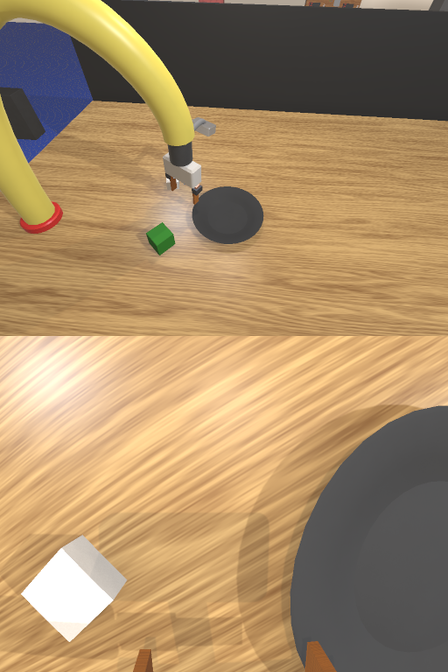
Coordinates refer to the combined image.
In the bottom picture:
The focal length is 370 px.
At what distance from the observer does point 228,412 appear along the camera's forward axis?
18.2 centimetres

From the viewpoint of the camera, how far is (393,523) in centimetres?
18.7

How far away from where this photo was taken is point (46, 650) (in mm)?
195

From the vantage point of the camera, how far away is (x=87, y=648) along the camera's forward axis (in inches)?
7.68

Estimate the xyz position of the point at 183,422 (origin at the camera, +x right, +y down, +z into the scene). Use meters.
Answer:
(-0.020, -0.041, 0.181)

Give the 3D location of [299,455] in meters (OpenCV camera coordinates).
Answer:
(0.039, -0.024, 0.185)

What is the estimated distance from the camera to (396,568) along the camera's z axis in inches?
7.49

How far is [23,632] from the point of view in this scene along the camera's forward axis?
7.60 inches

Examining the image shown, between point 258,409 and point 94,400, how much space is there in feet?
0.275

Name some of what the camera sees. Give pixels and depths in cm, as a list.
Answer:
- plate (426, 559): 19.0 cm
- block (74, 587): 16.0 cm

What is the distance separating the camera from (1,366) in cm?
17.4

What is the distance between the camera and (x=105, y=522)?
0.186 m
